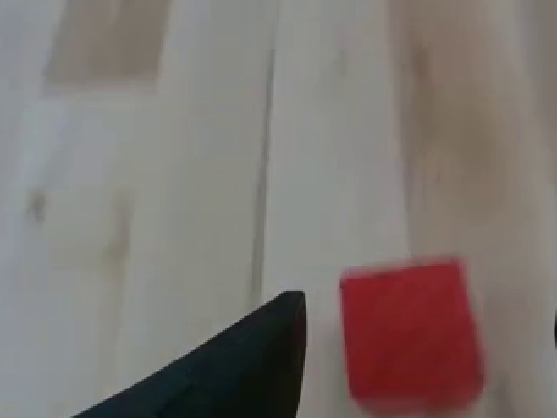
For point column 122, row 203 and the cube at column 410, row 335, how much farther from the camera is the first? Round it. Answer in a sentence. Taking the cube at column 410, row 335 as the reference, point column 122, row 203 is farther away by 8 centimetres.
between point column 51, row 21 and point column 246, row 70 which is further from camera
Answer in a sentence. Between point column 51, row 21 and point column 246, row 70, the object deeper in the scene is point column 51, row 21.
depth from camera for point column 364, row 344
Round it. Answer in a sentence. Point column 364, row 344 lies at roughly 12 centimetres from the camera.
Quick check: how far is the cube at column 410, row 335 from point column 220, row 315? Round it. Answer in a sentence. The real-world distance between the cube at column 410, row 335 and point column 220, row 315 is approximately 7 centimetres.
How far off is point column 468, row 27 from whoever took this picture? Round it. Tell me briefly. Point column 468, row 27 sits 19 centimetres from the camera.
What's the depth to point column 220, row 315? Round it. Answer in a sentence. From where the picture was taken, point column 220, row 315 is about 16 centimetres away.
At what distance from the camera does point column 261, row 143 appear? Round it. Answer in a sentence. The camera sees point column 261, row 143 at a depth of 19 centimetres.
